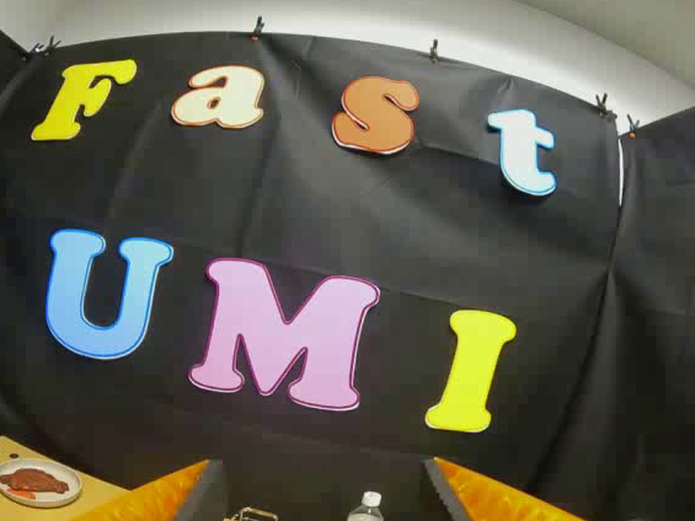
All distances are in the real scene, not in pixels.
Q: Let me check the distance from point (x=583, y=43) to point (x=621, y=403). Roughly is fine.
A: 1.34 meters
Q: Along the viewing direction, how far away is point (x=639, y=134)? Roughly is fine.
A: 0.91 meters
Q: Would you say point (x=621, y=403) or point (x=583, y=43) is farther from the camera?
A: Point (x=583, y=43)
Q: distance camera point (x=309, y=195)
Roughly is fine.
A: 0.84 meters
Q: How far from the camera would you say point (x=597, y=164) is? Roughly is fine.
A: 0.91 meters
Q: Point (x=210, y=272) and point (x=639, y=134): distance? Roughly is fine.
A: 1.25 meters
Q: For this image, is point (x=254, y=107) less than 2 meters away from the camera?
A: Yes
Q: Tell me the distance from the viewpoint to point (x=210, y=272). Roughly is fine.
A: 0.80 meters
